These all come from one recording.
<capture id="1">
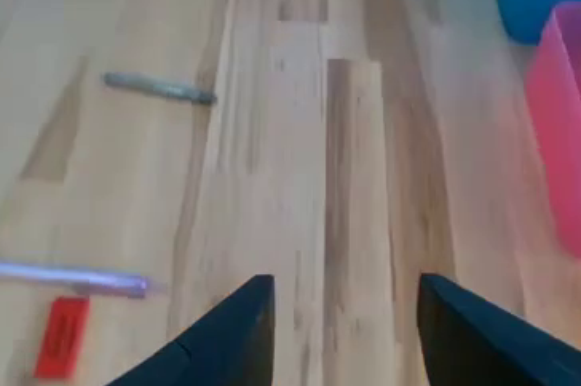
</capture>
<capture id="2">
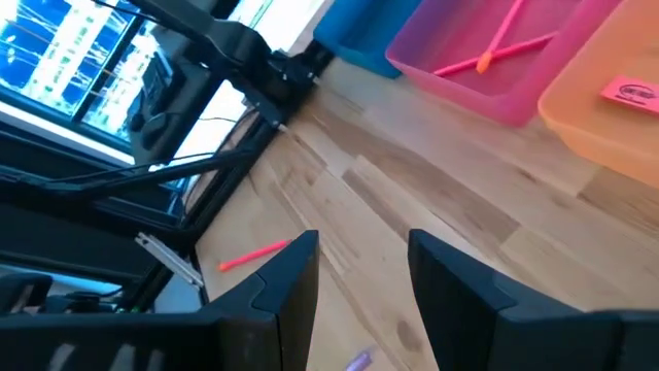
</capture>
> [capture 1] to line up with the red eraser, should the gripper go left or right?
left
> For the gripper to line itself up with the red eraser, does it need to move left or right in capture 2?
right
